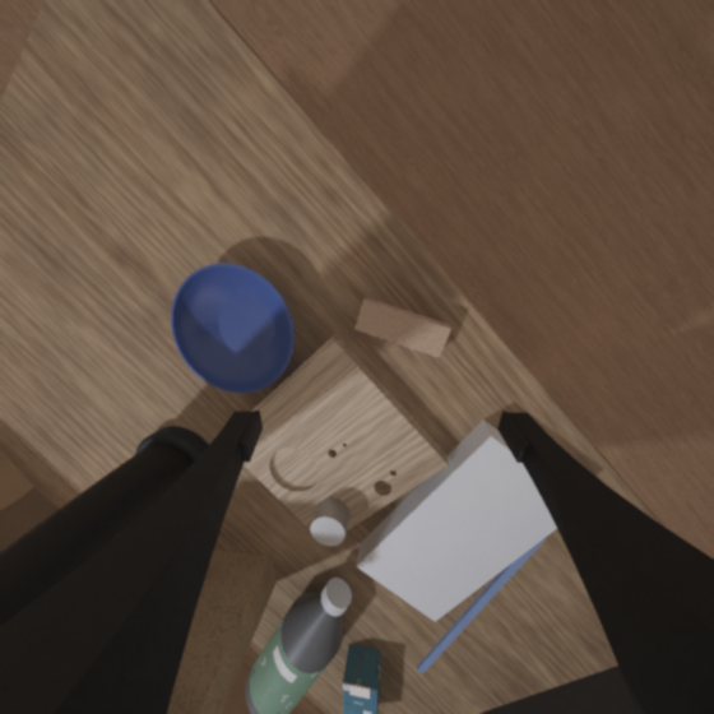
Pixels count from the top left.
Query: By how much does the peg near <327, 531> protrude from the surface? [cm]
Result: 2.6
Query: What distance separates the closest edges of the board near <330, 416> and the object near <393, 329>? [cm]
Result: 2.1
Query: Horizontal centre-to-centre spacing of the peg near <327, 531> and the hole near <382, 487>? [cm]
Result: 6.1
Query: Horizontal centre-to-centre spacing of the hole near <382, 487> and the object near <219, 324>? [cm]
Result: 20.5
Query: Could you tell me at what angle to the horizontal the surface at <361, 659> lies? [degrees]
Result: 90
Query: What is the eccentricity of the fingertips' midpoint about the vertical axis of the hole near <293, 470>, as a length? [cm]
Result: 17.4
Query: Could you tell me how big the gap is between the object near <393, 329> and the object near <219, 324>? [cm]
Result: 5.1
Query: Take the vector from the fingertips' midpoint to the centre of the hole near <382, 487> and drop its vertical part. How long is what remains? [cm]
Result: 15.3
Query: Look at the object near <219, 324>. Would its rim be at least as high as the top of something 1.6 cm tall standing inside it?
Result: Yes
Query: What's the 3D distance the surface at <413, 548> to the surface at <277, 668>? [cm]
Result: 20.8
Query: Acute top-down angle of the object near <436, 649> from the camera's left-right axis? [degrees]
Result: 65
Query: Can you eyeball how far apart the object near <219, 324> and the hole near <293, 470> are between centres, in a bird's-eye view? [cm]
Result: 15.1
